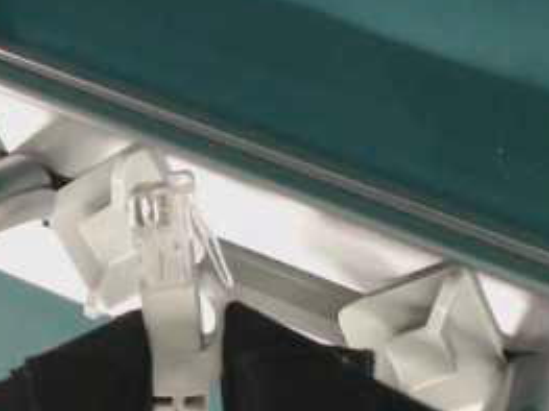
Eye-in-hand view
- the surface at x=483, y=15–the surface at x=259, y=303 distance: 5.7 centimeters.
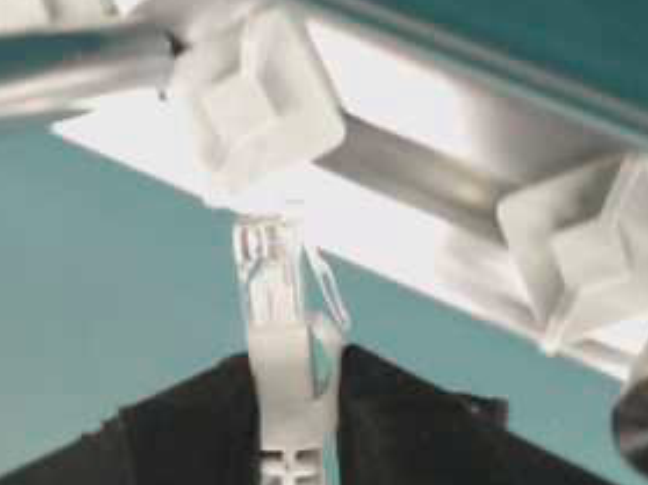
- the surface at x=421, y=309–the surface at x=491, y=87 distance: 5.0 centimeters.
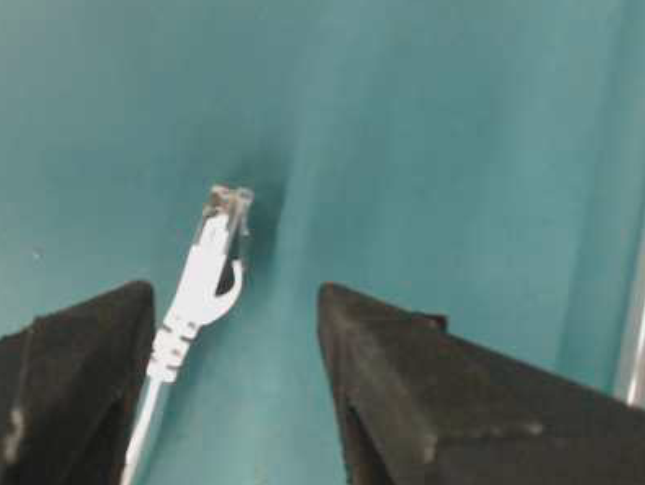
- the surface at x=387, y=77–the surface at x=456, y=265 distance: 3.9 centimeters.
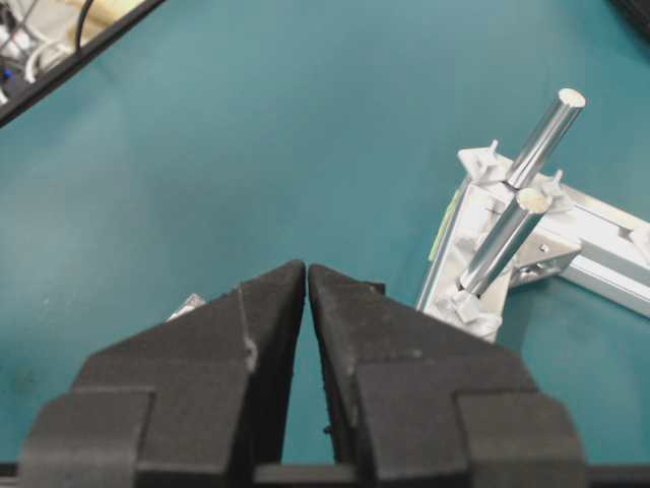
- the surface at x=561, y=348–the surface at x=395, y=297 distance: 7.7 centimeters.
